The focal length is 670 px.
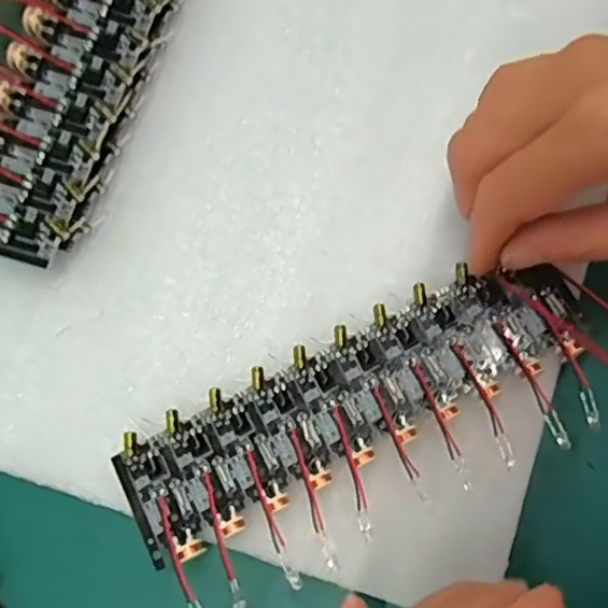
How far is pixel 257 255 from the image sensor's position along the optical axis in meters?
0.247

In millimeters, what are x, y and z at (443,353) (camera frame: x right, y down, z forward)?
(48, 17, 224)

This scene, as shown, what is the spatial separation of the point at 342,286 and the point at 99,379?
91 millimetres

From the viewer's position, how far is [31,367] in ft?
0.803

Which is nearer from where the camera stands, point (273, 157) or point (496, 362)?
point (496, 362)

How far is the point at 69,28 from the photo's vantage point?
0.898 ft

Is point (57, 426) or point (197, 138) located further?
point (197, 138)

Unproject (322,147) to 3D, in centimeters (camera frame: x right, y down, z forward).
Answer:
(0.8, -5.7, 25.7)

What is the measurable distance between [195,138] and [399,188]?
8.0 cm

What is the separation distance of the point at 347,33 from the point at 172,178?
88 millimetres

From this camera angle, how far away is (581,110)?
17.3cm

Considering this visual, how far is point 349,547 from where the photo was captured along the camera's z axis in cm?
21.2

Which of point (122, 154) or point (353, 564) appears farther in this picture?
point (122, 154)

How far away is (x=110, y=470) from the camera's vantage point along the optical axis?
0.752ft

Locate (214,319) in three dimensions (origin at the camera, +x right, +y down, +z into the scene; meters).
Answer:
(-0.031, 0.006, 0.242)

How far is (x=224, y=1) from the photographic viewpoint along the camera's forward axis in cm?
28.1

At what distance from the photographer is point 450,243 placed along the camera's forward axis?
23.7cm

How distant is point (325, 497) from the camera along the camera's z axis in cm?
21.8

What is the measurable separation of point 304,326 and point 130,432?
6.8 cm

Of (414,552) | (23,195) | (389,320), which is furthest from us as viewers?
(23,195)

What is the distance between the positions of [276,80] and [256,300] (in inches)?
3.49

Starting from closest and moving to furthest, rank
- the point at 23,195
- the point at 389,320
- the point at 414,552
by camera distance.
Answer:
the point at 414,552 → the point at 389,320 → the point at 23,195

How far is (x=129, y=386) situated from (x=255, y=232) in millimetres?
70
